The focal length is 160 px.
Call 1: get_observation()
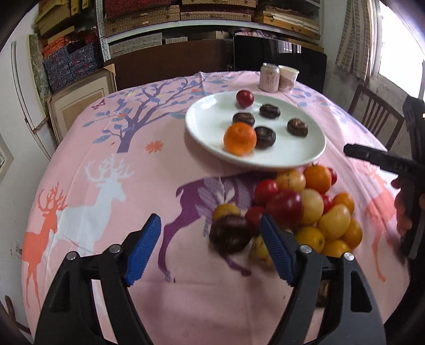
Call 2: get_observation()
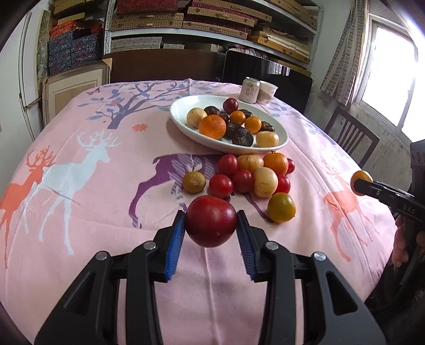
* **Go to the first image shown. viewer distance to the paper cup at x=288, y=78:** 414 mm
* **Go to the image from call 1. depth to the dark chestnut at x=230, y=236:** 138 mm
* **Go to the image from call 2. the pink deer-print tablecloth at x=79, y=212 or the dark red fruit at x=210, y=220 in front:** The dark red fruit
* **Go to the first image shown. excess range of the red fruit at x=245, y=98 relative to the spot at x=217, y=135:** 44 mm
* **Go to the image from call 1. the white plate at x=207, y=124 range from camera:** 292 mm
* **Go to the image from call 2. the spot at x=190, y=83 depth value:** 581 mm
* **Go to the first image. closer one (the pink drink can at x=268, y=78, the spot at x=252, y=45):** The pink drink can at x=268, y=78
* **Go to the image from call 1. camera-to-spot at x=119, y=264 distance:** 62 mm
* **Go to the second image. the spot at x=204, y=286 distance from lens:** 125 mm
